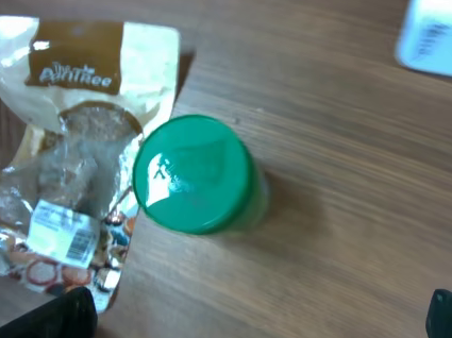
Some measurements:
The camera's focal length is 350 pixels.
For a person facing the camera, which one is on their left, the green-lidded jar or the packet at (x=34, y=218)?
the green-lidded jar
In this photo, which edge of the green-lidded jar faces toward the packet at (x=34, y=218): right or left?
left
